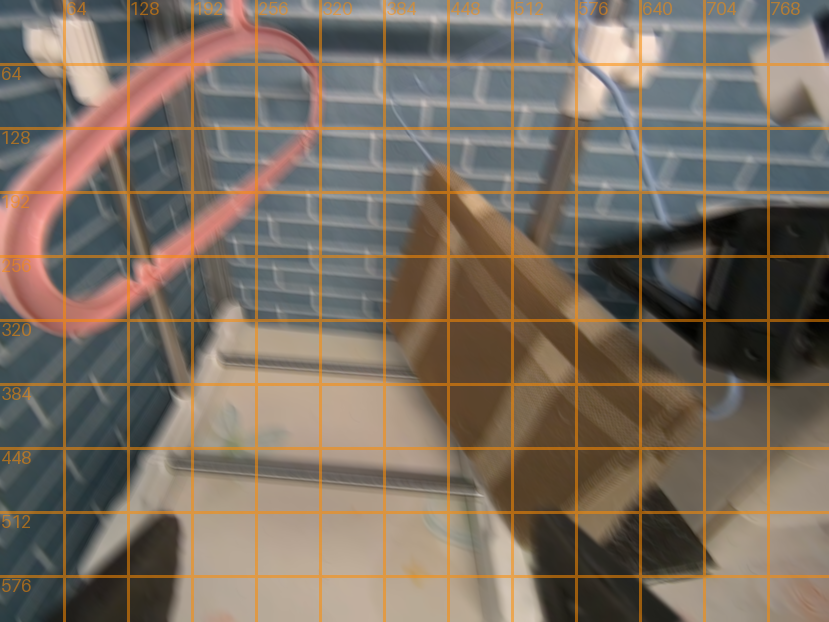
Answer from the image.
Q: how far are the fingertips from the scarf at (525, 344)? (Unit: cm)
25.7 cm
